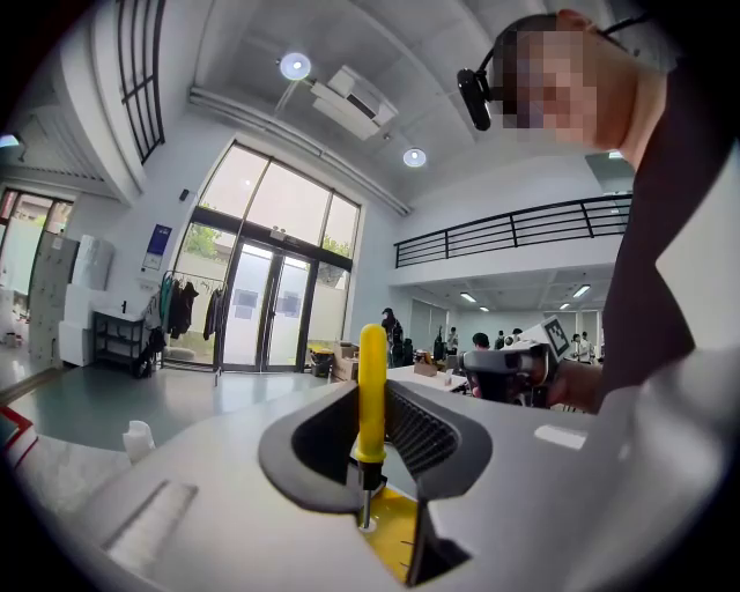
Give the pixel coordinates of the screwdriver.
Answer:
(372,387)

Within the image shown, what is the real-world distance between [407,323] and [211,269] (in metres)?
5.155

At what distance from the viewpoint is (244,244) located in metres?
2.735

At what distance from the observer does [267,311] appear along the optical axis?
2989 millimetres

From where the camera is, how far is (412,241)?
474.3 cm

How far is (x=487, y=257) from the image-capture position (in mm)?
3105

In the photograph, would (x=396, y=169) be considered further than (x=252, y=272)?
Yes

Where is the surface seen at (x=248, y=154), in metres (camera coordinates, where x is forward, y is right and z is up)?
(2.650, -2.604, 3.007)

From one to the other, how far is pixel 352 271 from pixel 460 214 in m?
3.051

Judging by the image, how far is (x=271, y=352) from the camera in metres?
2.981

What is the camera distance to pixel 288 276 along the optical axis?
3305 millimetres

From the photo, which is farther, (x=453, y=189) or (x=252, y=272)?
(x=453, y=189)

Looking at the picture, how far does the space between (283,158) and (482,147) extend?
193.18 inches

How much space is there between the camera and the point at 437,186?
14.240ft

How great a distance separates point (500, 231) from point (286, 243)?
4.424m

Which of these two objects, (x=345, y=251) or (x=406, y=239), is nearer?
(x=345, y=251)

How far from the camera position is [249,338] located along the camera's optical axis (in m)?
2.731

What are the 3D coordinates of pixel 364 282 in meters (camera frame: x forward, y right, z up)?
(4.315, -0.131, 0.304)
